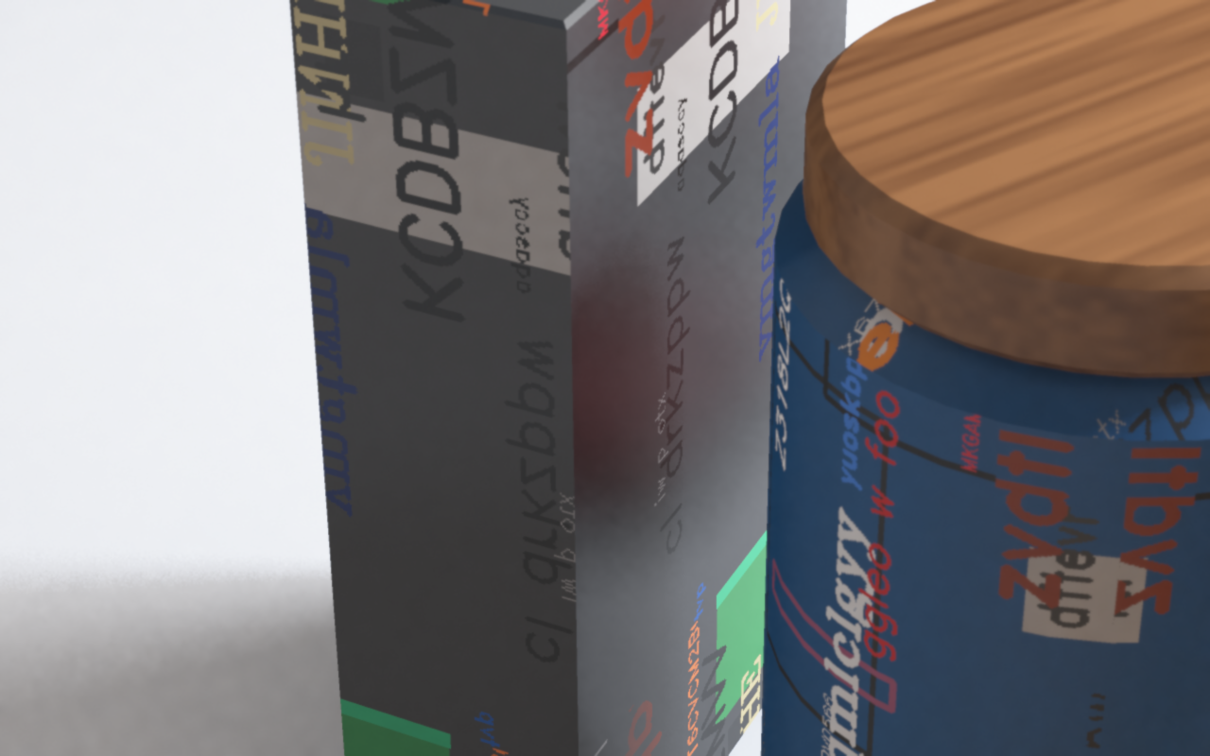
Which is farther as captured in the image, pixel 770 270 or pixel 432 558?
pixel 770 270

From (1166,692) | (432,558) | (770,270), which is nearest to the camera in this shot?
(1166,692)

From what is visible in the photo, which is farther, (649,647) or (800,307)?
(649,647)

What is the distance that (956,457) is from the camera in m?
0.347

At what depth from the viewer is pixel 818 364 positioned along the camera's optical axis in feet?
1.182

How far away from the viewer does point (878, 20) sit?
0.721 meters

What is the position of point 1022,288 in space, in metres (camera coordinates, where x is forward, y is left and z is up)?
(0.335, -0.047, 0.010)

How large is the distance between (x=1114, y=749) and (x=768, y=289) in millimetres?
115

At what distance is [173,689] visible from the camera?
0.508m

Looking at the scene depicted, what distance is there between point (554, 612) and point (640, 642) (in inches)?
1.09

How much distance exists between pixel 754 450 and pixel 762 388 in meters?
0.010

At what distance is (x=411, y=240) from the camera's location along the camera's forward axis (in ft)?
1.292

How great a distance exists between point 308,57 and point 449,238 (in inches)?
1.18

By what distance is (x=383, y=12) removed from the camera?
1.236 ft

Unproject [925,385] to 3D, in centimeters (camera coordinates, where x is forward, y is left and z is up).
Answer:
(34.6, -3.7, -0.1)

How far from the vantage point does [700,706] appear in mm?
473

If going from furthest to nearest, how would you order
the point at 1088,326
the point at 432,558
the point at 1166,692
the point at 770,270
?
the point at 770,270
the point at 432,558
the point at 1166,692
the point at 1088,326

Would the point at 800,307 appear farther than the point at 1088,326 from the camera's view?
Yes

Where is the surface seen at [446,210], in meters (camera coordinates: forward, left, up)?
(0.389, 0.021, 0.022)

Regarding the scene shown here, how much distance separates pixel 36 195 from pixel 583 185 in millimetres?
297

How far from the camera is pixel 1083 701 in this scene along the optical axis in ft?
1.179

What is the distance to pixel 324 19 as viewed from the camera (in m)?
0.382

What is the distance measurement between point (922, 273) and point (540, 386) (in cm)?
7.2
